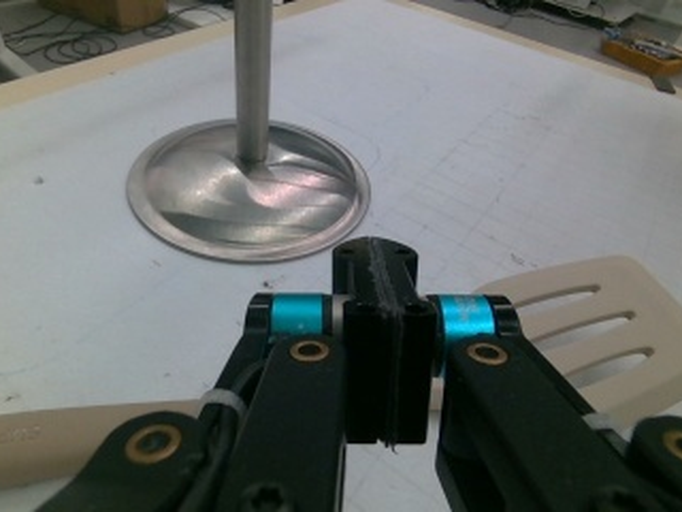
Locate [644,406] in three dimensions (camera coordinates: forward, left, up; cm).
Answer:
(17.5, -11.3, -5.6)

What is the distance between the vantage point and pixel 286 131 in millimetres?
333

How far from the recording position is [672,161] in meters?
0.395

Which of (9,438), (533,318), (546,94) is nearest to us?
(9,438)

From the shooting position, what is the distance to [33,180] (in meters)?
0.263

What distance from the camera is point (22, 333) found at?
0.193 metres

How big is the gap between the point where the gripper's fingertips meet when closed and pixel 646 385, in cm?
13.2

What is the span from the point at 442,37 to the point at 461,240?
0.363m

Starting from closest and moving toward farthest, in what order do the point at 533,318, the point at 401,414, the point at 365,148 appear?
the point at 401,414 < the point at 533,318 < the point at 365,148

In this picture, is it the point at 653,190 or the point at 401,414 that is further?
the point at 653,190

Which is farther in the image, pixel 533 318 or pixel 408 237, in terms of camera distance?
pixel 408 237

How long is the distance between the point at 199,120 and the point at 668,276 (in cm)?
32.5

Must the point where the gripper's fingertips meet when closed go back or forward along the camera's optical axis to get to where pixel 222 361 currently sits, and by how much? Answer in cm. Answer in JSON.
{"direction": "forward", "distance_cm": 8.4}

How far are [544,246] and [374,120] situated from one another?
0.166 metres

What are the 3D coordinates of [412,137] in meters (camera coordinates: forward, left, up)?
(0.359, -0.055, 0.091)

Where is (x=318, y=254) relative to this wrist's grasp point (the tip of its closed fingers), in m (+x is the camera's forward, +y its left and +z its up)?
(0.139, 0.018, 0.008)

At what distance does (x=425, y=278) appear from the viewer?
0.252 m

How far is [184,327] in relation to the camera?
0.207 metres

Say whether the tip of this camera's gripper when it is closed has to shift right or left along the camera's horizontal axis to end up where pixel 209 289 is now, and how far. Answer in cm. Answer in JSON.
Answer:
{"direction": "left", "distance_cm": 7.0}

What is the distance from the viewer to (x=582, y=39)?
9.454 ft

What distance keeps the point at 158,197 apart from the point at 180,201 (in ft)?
0.043

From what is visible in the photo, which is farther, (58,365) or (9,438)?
(58,365)

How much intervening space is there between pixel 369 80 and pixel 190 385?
13.09 inches

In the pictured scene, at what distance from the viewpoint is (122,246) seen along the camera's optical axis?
237mm

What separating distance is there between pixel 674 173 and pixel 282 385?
16.98 inches

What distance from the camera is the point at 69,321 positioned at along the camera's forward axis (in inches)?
7.90

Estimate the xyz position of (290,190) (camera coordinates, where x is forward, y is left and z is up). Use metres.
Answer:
(0.283, 0.031, 0.040)
